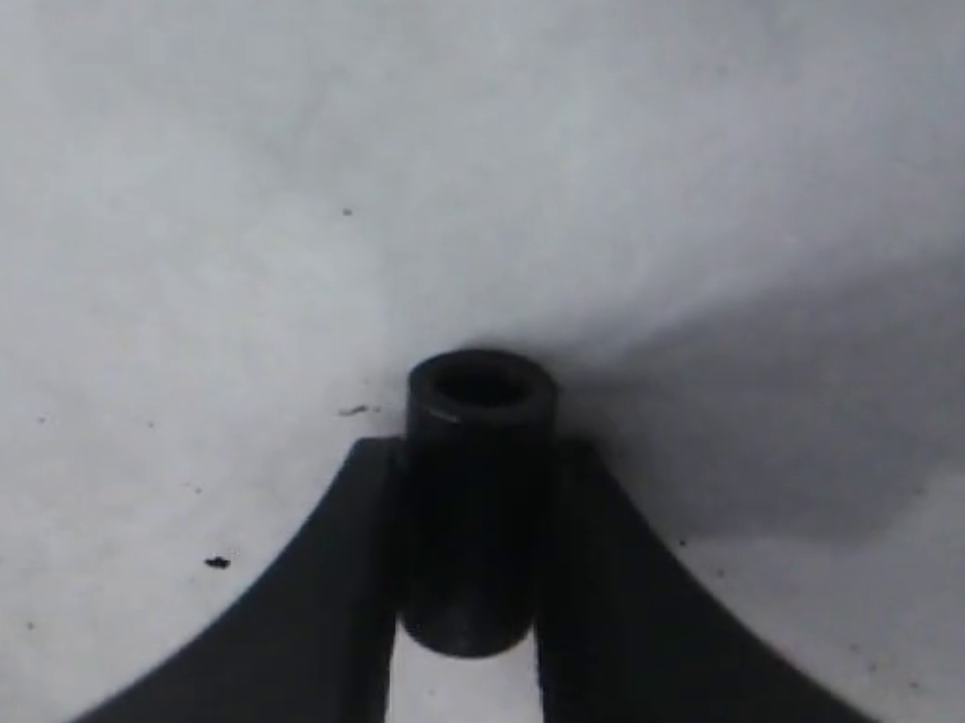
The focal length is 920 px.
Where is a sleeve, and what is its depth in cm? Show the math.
Pixel: (477, 523)
Edges: (469, 658), (484, 350)
Apparent size = √((484 − 469)² + (658 − 350)²) = 308 px
Real size ≈ 3.6 cm
Distance = focal length × real size / apparent size = 920 × 3.6 / 308 = 10.8 cm
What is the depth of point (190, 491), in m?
0.135
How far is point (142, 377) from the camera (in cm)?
13.0
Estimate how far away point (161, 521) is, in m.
0.138
